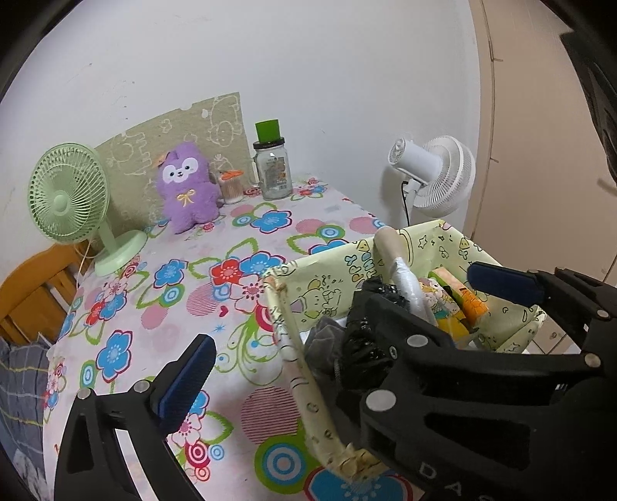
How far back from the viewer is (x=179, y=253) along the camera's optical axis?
0.414 meters

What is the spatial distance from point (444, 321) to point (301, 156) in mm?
618

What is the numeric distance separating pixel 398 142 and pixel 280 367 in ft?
2.245

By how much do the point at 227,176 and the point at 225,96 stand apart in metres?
0.231

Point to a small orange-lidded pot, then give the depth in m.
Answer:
[231, 187], 0.533 m

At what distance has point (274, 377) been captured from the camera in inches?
8.50

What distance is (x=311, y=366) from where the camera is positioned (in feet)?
0.554

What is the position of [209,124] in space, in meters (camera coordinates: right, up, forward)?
(-0.260, 0.370, 0.484)

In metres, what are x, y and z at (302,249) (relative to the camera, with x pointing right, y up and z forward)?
(-0.013, 0.031, 0.373)

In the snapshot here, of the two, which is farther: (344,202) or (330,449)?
(344,202)

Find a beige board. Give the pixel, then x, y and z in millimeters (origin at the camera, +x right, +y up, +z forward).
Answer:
(174, 143), at (-350, 322, 471)

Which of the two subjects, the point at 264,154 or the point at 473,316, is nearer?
the point at 473,316

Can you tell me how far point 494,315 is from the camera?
0.559 feet

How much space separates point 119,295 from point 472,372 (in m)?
0.498

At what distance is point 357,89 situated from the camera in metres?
0.563

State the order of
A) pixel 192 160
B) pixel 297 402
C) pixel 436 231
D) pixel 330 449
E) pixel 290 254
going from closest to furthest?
pixel 330 449
pixel 297 402
pixel 436 231
pixel 290 254
pixel 192 160

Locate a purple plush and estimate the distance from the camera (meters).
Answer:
(187, 189), 0.451 meters

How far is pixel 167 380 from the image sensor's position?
0.232ft

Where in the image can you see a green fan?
(73, 197)

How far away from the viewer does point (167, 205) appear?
45.4cm

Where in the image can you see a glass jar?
[272, 170]

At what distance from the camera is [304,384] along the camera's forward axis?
4.51 inches
